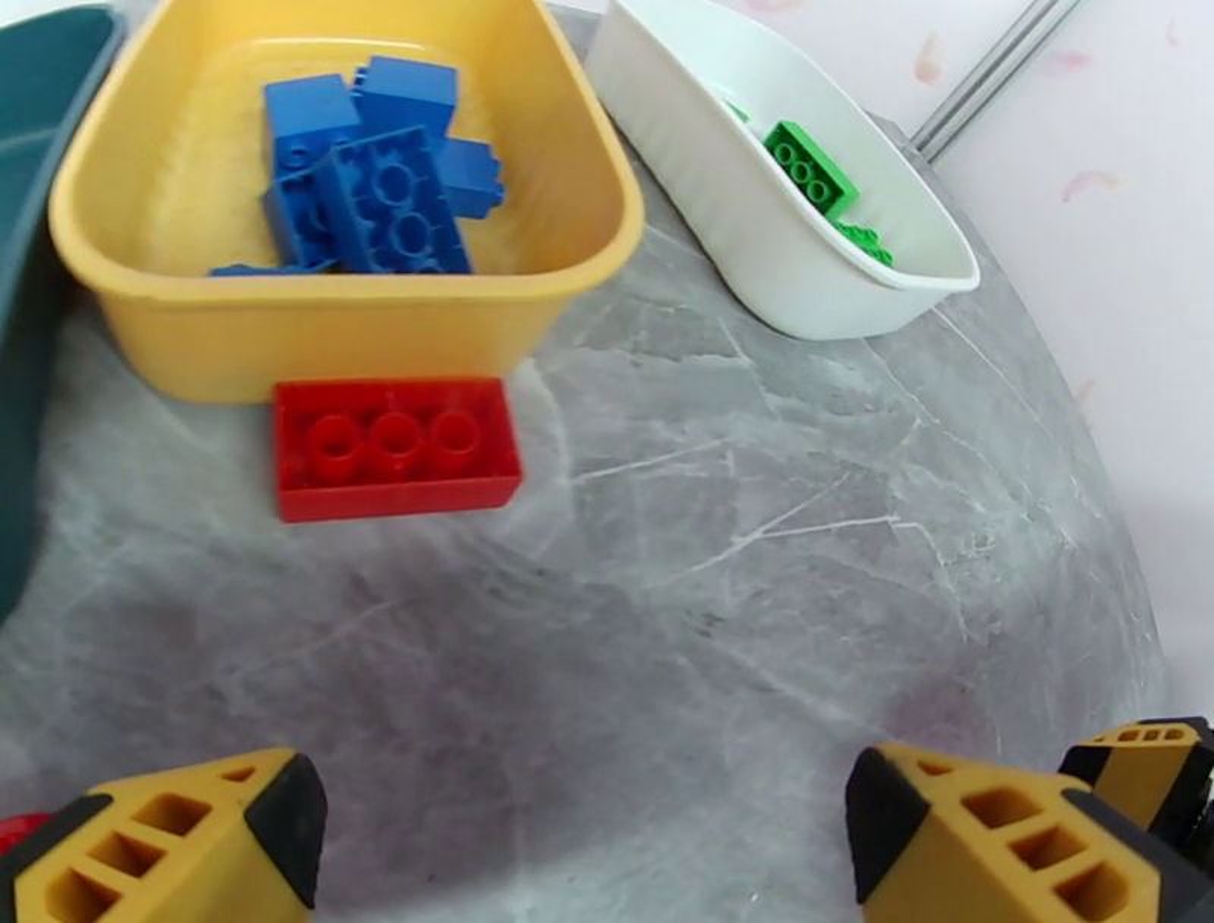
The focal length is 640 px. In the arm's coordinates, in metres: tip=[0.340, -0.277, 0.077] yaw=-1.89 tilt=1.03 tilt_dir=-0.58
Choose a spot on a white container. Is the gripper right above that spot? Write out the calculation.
White container: at (668, 63)
Going straight down, the gripper lands at: (488, 787)
Offset right in the image ≈ 0.040 m
Offset up in the image ≈ 0.280 m
Image right, in the arm's axes = (cos(yaw), sin(yaw)) = (cos(-1.89), sin(-1.89)) = (-0.314, -0.949)
Image up, in the arm's axes = (-sin(yaw), cos(yaw)) = (0.949, -0.314)
Move = offset right × image right + offset up × image up = 0.040 × (-0.314, -0.949) + 0.280 × (0.949, -0.314) = (0.253, -0.126) m
New position = tip + move = (0.340, -0.277) + (0.253, -0.126) = (0.593, -0.403) m
Length of the move = √(0.253² + (-0.126)²) = 0.283 m
Lined up (within 0.02 m)? 0.283 ≥ 0.02, so no
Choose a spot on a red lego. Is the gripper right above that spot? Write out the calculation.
Red lego: at (364, 447)
Going straight down, the gripper lands at: (488, 787)
Offset right in the image ≈ -0.042 m
Offset up in the image ≈ 0.081 m
Image right, in the arm's axes = (cos(yaw), sin(yaw)) = (cos(-1.89), sin(-1.89)) = (-0.314, -0.949)
Image up, in the arm's axes = (-sin(yaw), cos(yaw)) = (0.949, -0.314)
Move = offset right × image right + offset up × image up = -0.042 × (-0.314, -0.949) + 0.081 × (0.949, -0.314) = (0.090, 0.014) m
New position = tip + move = (0.340, -0.277) + (0.090, 0.014) = (0.430, -0.263) m
Length of the move = √(0.090² + 0.014²) = 0.091 m
Lined up (within 0.02 m)? 0.091 ≥ 0.02, so no
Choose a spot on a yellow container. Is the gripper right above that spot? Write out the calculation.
Yellow container: at (161, 181)
Going straight down, the gripper lands at: (488, 787)
Offset right in the image ≈ -0.149 m
Offset up in the image ≈ 0.179 m
Image right, in the arm's axes = (cos(yaw), sin(yaw)) = (cos(-1.89), sin(-1.89)) = (-0.314, -0.949)
Image up, in the arm's axes = (-sin(yaw), cos(yaw)) = (0.949, -0.314)
Move = offset right × image right + offset up × image up = -0.149 × (-0.314, -0.949) + 0.179 × (0.949, -0.314) = (0.217, 0.085) m
New position = tip + move = (0.340, -0.277) + (0.217, 0.085) = (0.557, -0.192) m
Length of the move = √(0.217² + 0.085²) = 0.233 m
Lined up (within 0.02 m)? 0.233 ≥ 0.02, so no
